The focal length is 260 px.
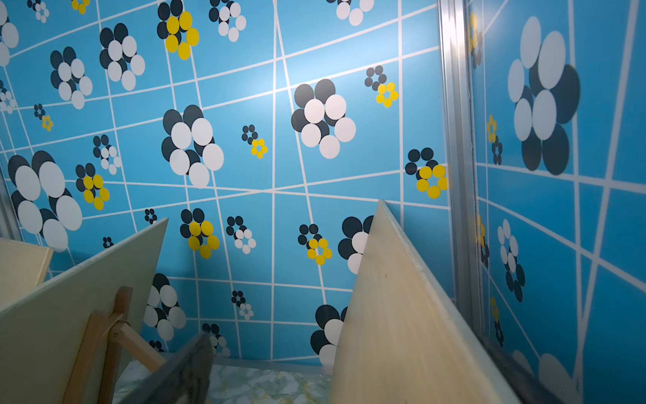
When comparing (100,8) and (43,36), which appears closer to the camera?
(100,8)

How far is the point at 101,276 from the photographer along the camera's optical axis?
33.7 centimetres

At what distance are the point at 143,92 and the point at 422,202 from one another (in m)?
0.62

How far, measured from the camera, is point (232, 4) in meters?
0.48

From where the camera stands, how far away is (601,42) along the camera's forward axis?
0.451ft

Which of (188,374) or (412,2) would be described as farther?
(412,2)

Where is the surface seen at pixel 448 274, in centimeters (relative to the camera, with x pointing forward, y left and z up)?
(44.1, -22.0, -11.8)

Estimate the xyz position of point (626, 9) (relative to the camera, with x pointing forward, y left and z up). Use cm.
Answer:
(12.2, -15.2, 9.0)

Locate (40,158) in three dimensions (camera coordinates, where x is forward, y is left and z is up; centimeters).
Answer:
(68.0, 72.7, 10.5)

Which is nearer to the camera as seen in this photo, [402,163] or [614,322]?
[614,322]

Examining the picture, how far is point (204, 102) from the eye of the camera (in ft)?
1.73

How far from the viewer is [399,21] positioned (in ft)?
1.32

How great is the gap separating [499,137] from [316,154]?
0.29 metres

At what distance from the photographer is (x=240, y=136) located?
51.8 cm

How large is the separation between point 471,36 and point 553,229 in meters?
0.27

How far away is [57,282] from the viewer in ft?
0.89

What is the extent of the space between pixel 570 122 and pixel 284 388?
1.867 feet

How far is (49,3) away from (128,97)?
27.8 centimetres

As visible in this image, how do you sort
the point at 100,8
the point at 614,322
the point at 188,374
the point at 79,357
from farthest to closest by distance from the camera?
1. the point at 100,8
2. the point at 79,357
3. the point at 614,322
4. the point at 188,374

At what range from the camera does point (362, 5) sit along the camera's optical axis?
41.6cm

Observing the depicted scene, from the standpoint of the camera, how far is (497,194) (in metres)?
0.30

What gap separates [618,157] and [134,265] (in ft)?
1.80

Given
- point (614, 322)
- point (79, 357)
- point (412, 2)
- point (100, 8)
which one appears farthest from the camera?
point (100, 8)
